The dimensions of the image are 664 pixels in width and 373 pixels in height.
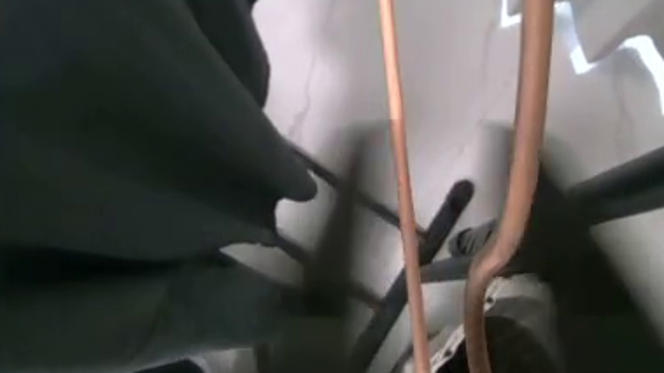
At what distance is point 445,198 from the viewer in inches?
41.28

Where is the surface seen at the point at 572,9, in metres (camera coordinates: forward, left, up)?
(1.050, -0.473, 0.348)

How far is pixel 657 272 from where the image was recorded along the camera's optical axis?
39.95 inches

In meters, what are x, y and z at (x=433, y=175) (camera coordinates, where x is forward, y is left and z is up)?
(1.064, -0.195, 0.020)

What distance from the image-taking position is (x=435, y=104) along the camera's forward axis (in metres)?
1.08

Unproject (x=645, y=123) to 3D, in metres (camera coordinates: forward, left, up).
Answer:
(1.041, -0.615, 0.123)

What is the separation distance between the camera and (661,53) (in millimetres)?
1002

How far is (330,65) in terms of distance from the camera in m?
1.09

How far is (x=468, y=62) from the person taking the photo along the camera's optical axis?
109.5 cm

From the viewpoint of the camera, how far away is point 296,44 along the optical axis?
1.10 m

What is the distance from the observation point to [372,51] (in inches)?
43.35

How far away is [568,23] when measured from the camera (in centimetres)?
107.6
